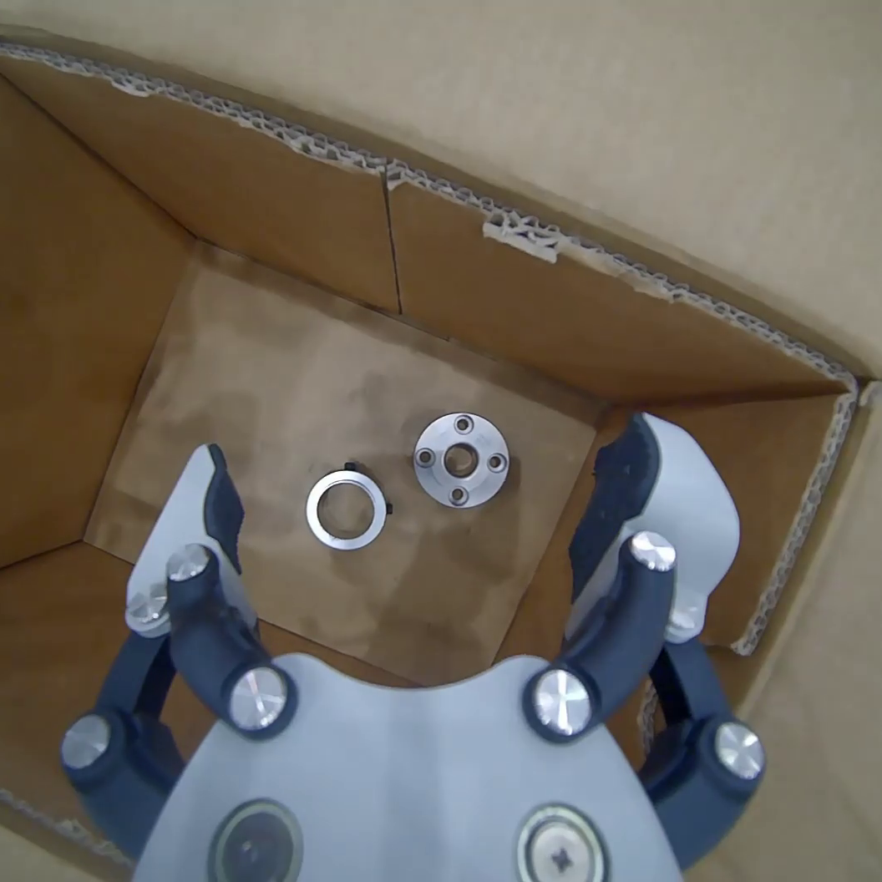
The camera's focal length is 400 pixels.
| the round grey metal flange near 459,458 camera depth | 24 centimetres |
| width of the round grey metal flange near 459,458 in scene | 6 centimetres |
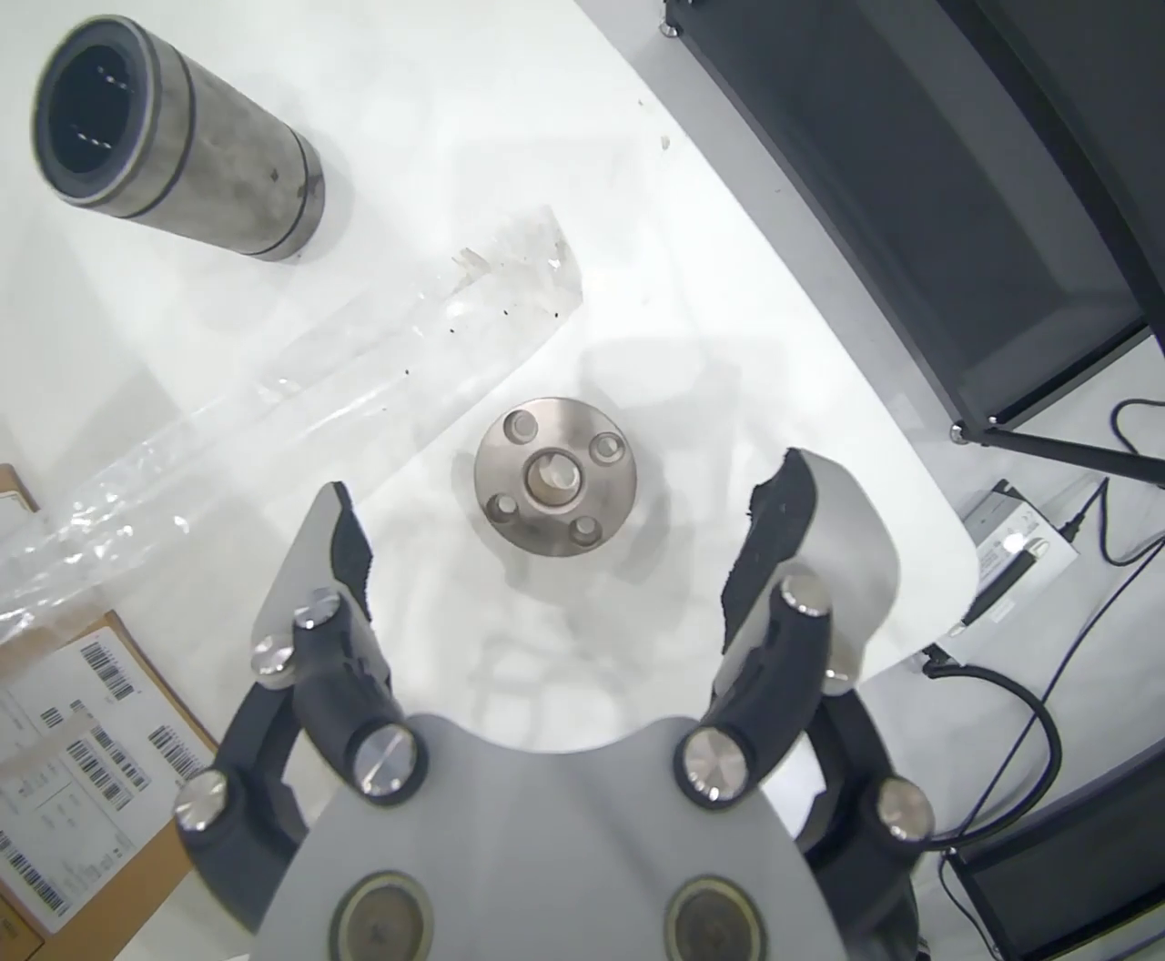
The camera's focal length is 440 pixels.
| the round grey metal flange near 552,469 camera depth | 15 centimetres |
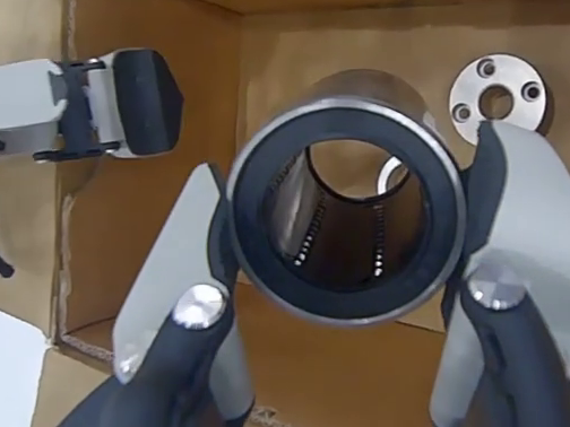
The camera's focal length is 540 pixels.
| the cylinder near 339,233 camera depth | 14 centimetres |
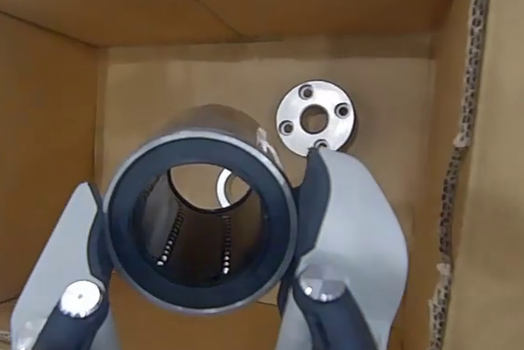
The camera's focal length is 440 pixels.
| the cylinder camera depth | 13 centimetres |
